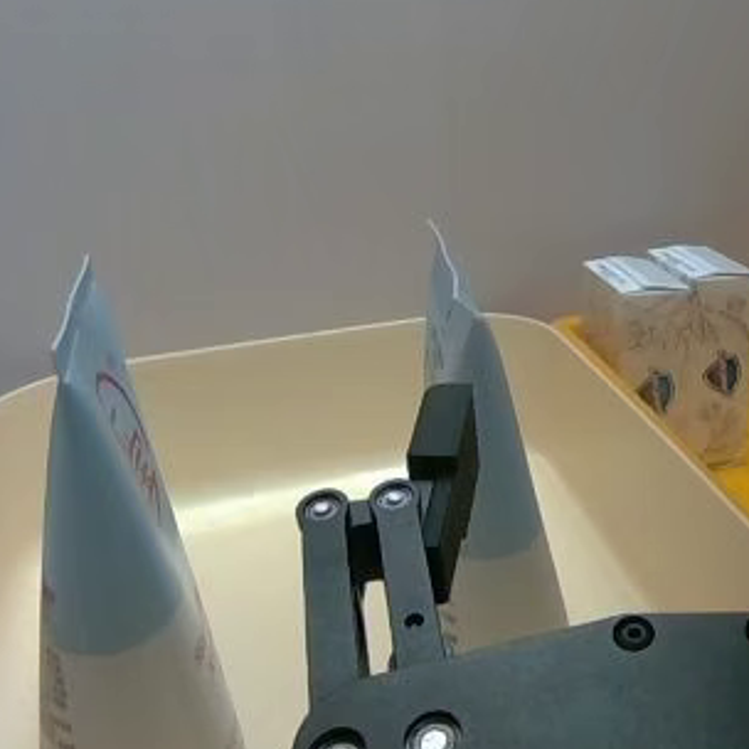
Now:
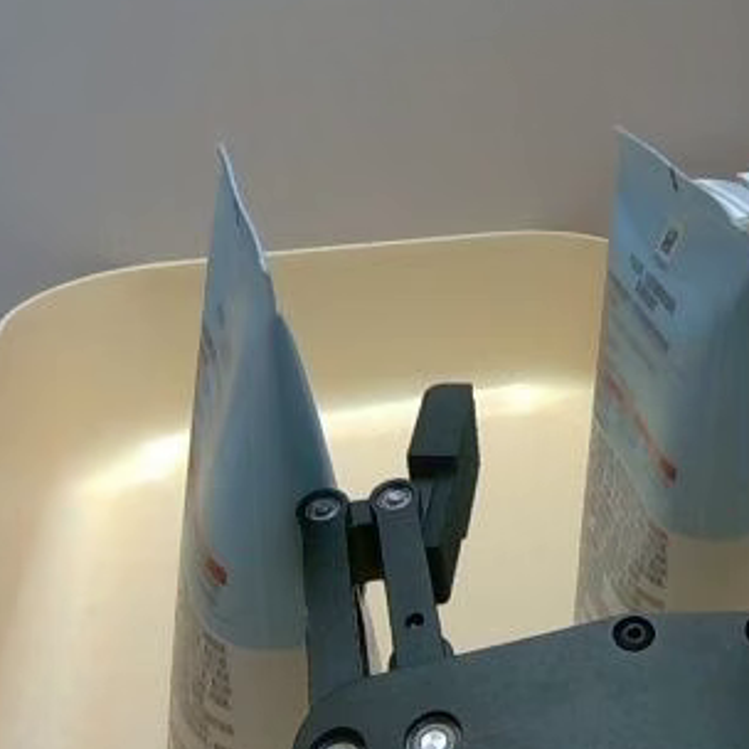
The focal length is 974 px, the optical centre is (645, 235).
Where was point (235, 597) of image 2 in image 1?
[63, 612]
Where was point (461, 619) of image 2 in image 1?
hidden
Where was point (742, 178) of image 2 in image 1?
[651, 254]
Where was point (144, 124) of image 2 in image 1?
[96, 241]
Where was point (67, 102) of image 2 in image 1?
[27, 226]
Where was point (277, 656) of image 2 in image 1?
[104, 662]
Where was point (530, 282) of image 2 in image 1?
hidden
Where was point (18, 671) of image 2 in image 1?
out of view
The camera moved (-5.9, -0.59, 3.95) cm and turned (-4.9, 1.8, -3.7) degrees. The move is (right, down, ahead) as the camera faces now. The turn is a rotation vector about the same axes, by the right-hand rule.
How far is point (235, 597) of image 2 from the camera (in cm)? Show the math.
Match in image 1: (63, 612)
Lens distortion: too large to triangulate
Depth ≈ 15.0 cm
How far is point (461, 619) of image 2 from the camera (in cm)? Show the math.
Match in image 1: hidden, so can't triangulate
Depth ≈ 31.7 cm
